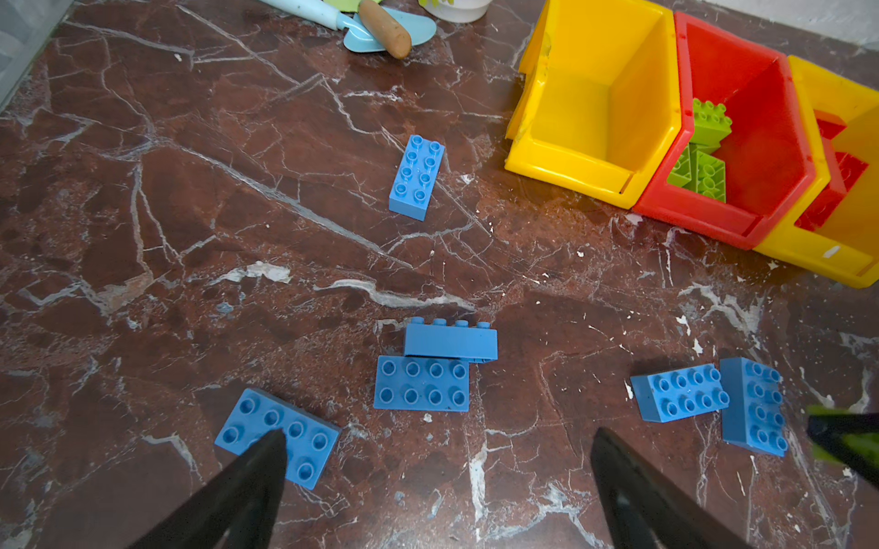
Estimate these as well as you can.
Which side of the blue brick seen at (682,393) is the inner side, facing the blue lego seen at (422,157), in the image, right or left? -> left
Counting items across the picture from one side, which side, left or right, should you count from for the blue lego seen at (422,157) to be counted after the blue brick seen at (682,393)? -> right
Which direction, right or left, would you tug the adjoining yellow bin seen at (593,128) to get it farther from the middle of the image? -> right
